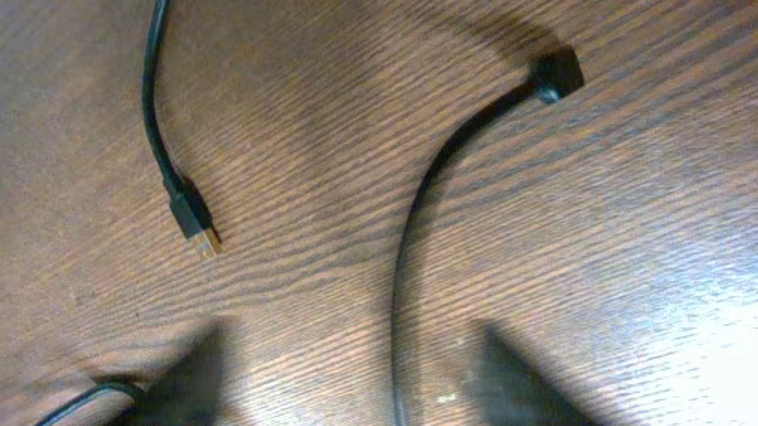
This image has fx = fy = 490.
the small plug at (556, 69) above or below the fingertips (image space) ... above
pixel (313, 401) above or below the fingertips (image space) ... below
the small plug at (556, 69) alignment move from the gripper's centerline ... 7 cm to the right, 3 cm up
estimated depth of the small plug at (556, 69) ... 16 cm
